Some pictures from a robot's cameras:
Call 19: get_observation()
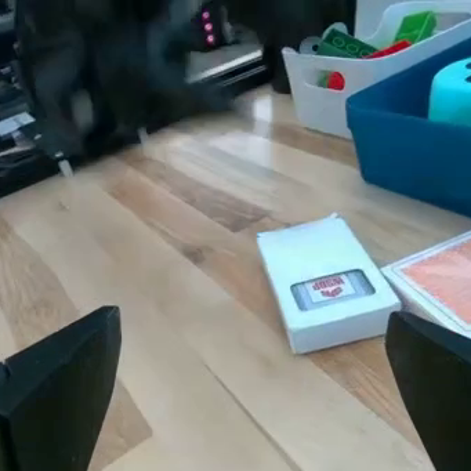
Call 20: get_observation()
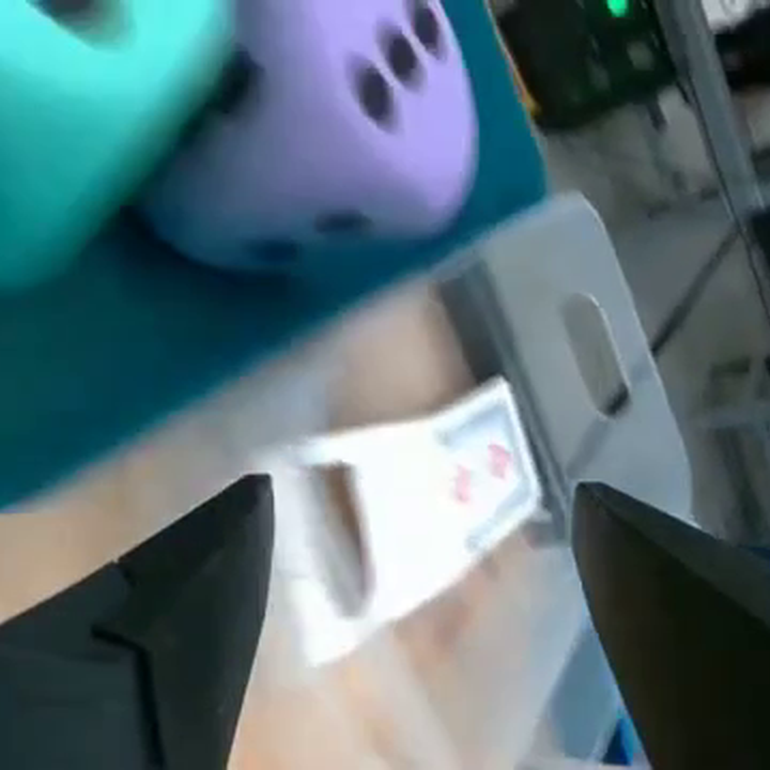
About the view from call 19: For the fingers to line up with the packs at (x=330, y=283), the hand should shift 0.057 m to the right.
